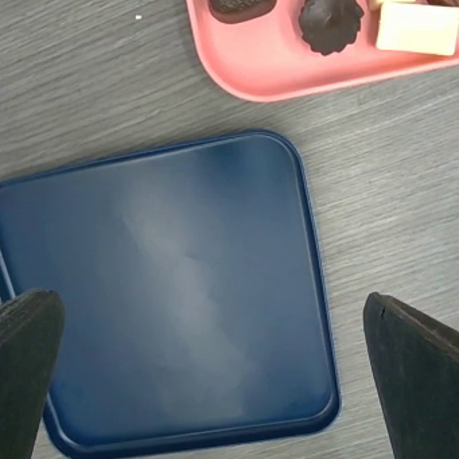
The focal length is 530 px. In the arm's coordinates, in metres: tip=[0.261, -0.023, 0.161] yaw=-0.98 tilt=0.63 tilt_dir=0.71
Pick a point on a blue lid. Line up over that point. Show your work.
Blue lid: at (175, 252)
Going straight down, the gripper lands at: (237, 202)
Offset right in the image: about -0.034 m
Offset up in the image: about -0.030 m
Image right, in the arm's axes = (cos(yaw), sin(yaw)) = (cos(-0.98), sin(-0.98)) = (0.557, -0.830)
Image up, in the arm's axes = (-sin(yaw), cos(yaw)) = (0.830, 0.557)
Move = offset right * image right + offset up * image up = -0.034 * (0.557, -0.830) + (-0.030) * (0.830, 0.557) = (-0.044, 0.012) m
New position = tip + move = (0.261, -0.023) + (-0.044, 0.012) = (0.217, -0.011) m
Distance to move = sqrt((-0.044)^2 + 0.012^2) = 0.046 m
Lined up before the move (within 0.02 m)? 0.046 >= 0.02, so no
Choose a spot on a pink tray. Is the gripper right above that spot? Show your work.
Pink tray: at (259, 61)
Going straight down, the gripper lands at: (237, 202)
Offset right in the image: about 0.011 m
Offset up in the image: about 0.073 m
Image right, in the arm's axes = (cos(yaw), sin(yaw)) = (cos(-0.98), sin(-0.98)) = (0.557, -0.830)
Image up, in the arm's axes = (-sin(yaw), cos(yaw)) = (0.830, 0.557)
Move = offset right * image right + offset up * image up = 0.011 * (0.557, -0.830) + 0.073 * (0.830, 0.557) = (0.067, 0.032) m
New position = tip + move = (0.261, -0.023) + (0.067, 0.032) = (0.328, 0.009) m
Distance to move = sqrt(0.067^2 + 0.032^2) = 0.074 m
Lined up (within 0.02 m)? 0.074 >= 0.02, so no
